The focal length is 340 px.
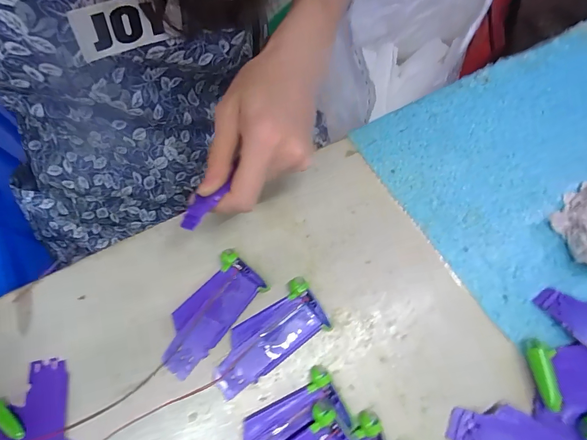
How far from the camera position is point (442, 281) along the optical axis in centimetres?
27.3

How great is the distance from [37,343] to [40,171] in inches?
7.76

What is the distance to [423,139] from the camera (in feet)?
1.035

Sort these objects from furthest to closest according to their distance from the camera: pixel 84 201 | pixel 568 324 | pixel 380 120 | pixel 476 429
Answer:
pixel 84 201 > pixel 380 120 > pixel 568 324 > pixel 476 429

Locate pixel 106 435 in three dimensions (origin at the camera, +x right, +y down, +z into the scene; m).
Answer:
(-0.123, 0.142, 0.223)

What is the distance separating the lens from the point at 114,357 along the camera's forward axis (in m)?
0.243

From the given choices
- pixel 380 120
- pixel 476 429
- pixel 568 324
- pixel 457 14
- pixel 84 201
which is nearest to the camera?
pixel 476 429

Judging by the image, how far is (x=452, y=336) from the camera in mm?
259

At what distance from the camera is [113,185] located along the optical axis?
0.366 meters

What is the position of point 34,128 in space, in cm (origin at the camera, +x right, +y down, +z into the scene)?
(-26.9, -9.5, 34.7)

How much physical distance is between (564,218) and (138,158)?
0.378m

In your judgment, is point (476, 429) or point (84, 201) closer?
point (476, 429)

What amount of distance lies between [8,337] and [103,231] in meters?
0.145

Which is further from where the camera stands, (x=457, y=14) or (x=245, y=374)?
(x=457, y=14)

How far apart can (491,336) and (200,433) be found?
0.217m

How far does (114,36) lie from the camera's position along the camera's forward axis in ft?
0.672

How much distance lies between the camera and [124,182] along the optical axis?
0.368m

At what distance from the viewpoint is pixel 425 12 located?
0.625 metres

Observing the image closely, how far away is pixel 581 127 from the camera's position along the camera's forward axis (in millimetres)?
338

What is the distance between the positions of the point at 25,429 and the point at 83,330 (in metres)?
0.065

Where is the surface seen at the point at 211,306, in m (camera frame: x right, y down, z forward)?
(-0.061, 0.064, 0.253)

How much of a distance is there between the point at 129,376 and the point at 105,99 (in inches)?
7.74

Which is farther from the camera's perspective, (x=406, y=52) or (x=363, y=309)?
(x=406, y=52)
